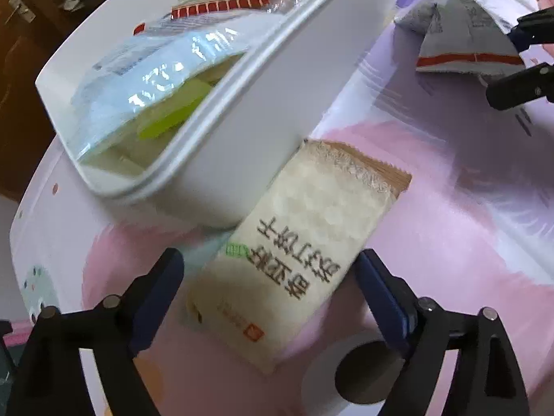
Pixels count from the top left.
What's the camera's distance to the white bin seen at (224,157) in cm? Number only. 7.9
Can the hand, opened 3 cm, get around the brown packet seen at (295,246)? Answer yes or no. No
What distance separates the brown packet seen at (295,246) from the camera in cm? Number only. 11.4
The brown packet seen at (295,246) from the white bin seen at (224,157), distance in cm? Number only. 5.9
